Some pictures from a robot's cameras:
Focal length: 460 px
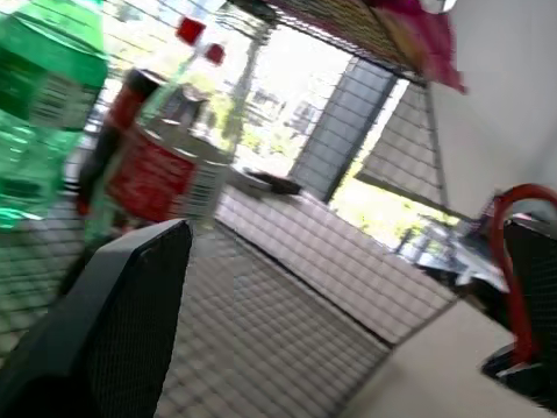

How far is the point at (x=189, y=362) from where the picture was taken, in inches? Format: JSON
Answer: {"value_in": 9.7}
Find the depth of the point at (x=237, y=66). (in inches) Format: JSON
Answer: {"value_in": 9.9}
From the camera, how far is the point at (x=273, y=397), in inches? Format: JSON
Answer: {"value_in": 9.9}
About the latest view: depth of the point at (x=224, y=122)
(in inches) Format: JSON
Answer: {"value_in": 9.2}
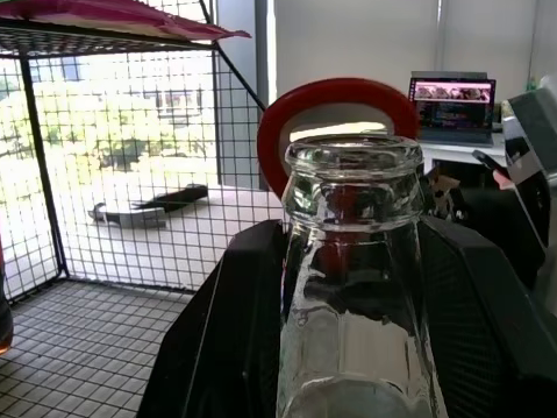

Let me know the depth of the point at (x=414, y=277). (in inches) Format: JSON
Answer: {"value_in": 3.6}
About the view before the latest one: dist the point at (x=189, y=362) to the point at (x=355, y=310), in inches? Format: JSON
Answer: {"value_in": 7.8}
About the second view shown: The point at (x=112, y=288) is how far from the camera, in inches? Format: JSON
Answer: {"value_in": 16.6}
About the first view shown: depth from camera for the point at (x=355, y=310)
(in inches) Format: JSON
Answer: {"value_in": 16.1}
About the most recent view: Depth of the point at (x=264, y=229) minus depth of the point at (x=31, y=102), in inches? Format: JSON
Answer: {"value_in": -11.8}
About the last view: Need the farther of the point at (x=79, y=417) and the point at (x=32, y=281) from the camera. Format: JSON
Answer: {"value": "point at (x=32, y=281)"}
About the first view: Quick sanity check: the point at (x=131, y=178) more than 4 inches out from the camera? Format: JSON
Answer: {"value": true}
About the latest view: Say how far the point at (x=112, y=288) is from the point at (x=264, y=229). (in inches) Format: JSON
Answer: {"value_in": 14.1}
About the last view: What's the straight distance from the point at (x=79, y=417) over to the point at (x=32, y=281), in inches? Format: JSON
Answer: {"value_in": 8.1}
